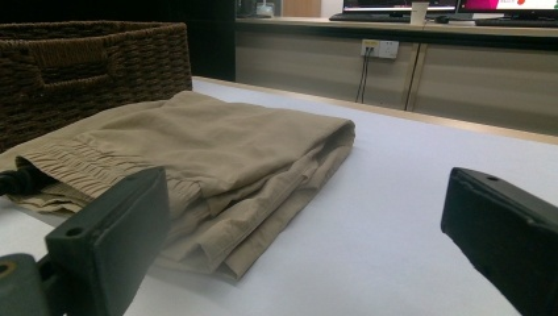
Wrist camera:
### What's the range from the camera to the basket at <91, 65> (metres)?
The basket at <91, 65> sits about 0.374 meters away.

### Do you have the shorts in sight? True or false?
True

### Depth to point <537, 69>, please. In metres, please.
That's 1.132 meters.

